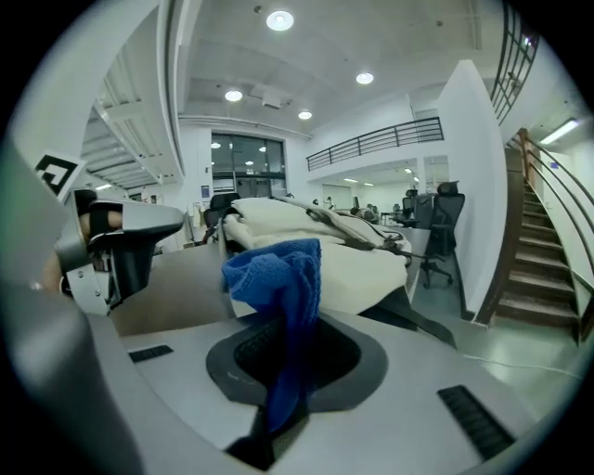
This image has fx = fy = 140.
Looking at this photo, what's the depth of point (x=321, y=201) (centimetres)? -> 760.8 cm
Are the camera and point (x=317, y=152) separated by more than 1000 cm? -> nope
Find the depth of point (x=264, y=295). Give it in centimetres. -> 9.3 cm
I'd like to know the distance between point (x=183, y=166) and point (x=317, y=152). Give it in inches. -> 222.7 in
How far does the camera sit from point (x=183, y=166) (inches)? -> 126.6 in
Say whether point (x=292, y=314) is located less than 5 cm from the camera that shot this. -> nope
